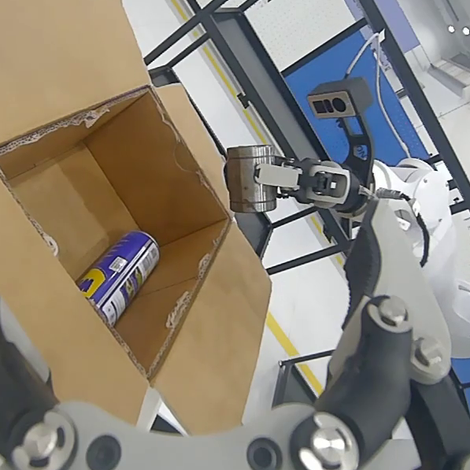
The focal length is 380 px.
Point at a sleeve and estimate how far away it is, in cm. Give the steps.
Pixel: (249, 177)
Opposite edges: (254, 145), (254, 213)
Span in the image = 213 − 145 = 68 px
Physical span ≈ 8.4 cm
Depth = focal length × physical span ÷ span in the image = 380 × 8.4 ÷ 68 = 46.9 cm
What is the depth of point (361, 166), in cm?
44.1
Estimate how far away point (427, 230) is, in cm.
44.6
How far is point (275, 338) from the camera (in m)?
2.086
